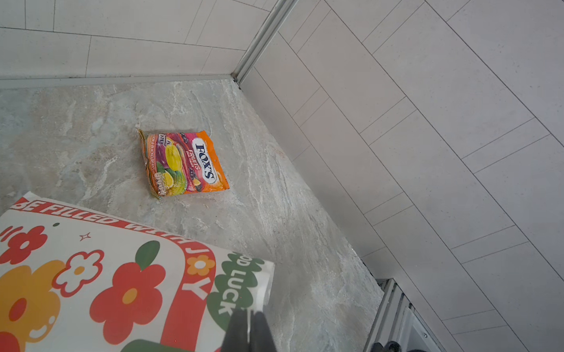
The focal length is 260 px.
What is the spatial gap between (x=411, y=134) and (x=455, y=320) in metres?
0.455

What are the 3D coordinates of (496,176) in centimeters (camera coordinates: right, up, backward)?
(43.7, 0.1, -62.1)

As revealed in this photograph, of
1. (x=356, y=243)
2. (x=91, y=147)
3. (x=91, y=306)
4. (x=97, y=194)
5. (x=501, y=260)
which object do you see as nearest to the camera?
(x=91, y=306)

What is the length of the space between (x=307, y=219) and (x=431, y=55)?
17.17 inches

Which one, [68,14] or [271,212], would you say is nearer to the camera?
[68,14]

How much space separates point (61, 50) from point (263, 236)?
0.497 m

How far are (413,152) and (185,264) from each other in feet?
2.125

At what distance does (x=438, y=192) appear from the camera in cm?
68.2

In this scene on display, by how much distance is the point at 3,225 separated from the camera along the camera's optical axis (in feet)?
0.580

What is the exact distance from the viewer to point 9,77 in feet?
1.236

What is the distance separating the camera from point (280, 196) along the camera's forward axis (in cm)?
66.5

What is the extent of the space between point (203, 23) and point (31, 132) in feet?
1.356

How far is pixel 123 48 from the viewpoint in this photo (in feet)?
1.622

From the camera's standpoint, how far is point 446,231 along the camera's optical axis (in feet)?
2.284

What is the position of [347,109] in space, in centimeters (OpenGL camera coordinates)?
(16.8, 16.7, -73.7)

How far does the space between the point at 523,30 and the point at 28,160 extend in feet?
2.801

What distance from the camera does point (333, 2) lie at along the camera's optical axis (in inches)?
26.87

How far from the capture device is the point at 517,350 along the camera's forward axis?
0.688 meters

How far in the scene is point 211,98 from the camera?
688 millimetres

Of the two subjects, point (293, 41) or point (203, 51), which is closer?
point (203, 51)

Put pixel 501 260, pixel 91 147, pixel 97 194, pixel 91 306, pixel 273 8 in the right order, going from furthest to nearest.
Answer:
1. pixel 273 8
2. pixel 501 260
3. pixel 91 147
4. pixel 97 194
5. pixel 91 306

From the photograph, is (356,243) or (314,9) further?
(356,243)

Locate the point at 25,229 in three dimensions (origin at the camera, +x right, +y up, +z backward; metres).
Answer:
(-0.193, -0.037, -0.173)
